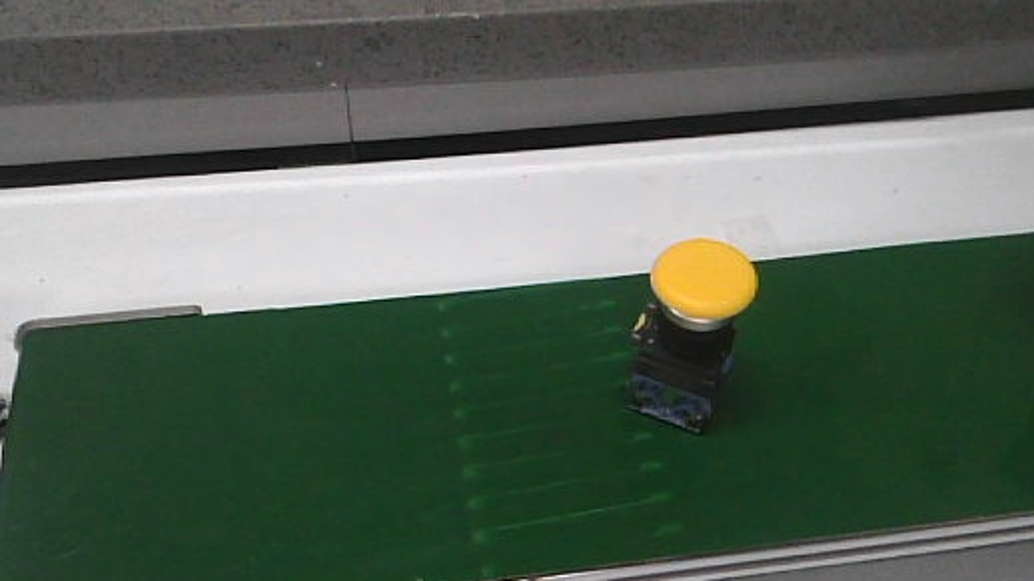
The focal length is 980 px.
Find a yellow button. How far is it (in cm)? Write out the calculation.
Location: (703, 278)
Opposite edges: (651, 280), (757, 280)
Size in pixels = 757 - 651 = 106 px
Actual size ≈ 3.8 cm
Depth = focal length * actual size / size in pixels = 980 * 3.8 / 106 = 35.1 cm
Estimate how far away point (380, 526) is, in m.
0.375
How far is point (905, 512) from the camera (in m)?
0.383
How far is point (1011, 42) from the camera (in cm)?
59.2
